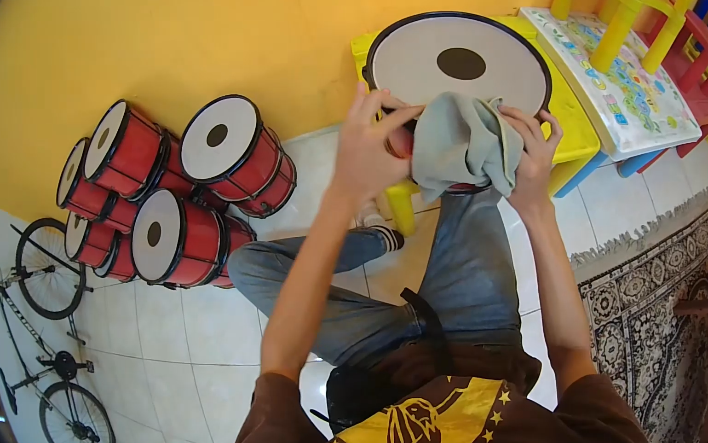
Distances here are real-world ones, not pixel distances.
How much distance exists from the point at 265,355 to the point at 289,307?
0.08 meters

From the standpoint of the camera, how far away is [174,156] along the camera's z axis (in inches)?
26.61

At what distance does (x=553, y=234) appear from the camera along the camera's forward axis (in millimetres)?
300

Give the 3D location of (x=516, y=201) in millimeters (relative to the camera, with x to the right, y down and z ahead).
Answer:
(197, -24, 304)

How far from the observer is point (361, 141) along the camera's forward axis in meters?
0.30

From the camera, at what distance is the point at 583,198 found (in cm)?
73.2

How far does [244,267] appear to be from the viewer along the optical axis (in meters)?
0.57

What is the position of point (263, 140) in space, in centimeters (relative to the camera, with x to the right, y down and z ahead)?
(-26.3, -23.0, 76.4)

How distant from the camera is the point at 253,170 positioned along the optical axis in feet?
2.49

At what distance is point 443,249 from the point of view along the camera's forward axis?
0.57 metres

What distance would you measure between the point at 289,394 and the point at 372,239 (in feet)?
1.68

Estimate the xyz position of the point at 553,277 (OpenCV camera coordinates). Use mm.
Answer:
(261, 76, 301)

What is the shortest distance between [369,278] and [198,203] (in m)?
0.57

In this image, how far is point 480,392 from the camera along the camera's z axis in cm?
25.2

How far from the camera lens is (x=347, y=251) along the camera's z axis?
72.9 centimetres

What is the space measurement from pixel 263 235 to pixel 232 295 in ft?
0.81
